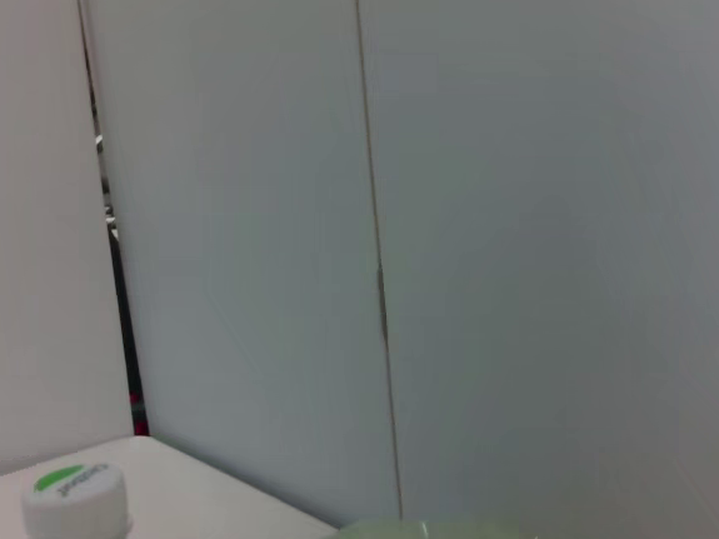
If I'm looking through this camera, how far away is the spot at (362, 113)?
That's 482 millimetres.
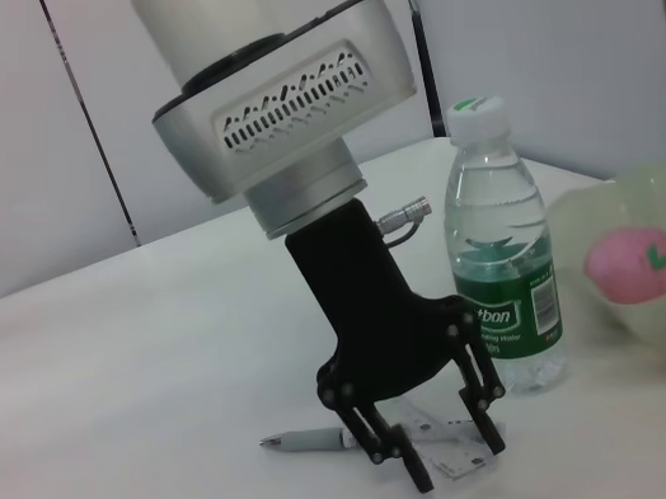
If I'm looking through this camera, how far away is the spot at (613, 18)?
That's 662 millimetres.
